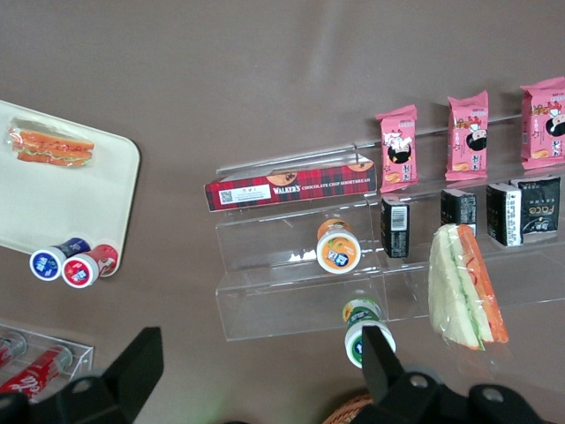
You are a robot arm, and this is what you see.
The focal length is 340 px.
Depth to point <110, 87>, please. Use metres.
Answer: approx. 0.579 m
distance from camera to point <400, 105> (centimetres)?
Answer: approx. 55.1 cm
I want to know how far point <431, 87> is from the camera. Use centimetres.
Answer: approx. 54.2 cm
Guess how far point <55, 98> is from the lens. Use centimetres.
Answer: approx. 59.0 cm
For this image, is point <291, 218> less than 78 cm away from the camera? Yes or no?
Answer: yes
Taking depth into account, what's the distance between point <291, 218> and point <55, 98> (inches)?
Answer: approx. 18.3 in
